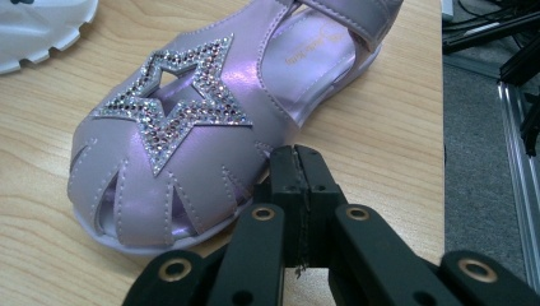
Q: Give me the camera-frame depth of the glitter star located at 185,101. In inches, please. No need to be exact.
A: 4 inches from the camera.
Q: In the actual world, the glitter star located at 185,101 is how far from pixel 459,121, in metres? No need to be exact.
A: The distance is about 1.08 metres.
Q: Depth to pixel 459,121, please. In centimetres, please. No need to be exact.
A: Roughly 93 centimetres.
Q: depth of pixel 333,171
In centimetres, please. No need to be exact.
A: I'd estimate 13 centimetres.
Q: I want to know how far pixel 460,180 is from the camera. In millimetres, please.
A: Its depth is about 825 millimetres.
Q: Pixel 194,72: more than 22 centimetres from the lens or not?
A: no
